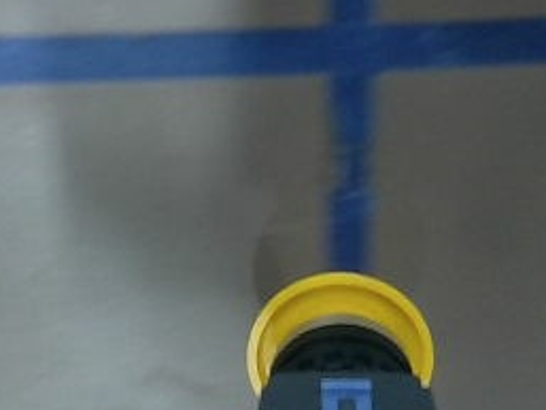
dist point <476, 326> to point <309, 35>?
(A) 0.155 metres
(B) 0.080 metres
B
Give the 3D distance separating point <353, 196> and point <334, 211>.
0.005 metres.
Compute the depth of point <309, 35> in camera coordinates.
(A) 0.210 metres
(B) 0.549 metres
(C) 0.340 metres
A
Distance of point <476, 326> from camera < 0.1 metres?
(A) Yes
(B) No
B
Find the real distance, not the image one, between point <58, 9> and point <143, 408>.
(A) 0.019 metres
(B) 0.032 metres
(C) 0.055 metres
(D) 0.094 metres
D
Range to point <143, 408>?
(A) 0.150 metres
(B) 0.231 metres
B
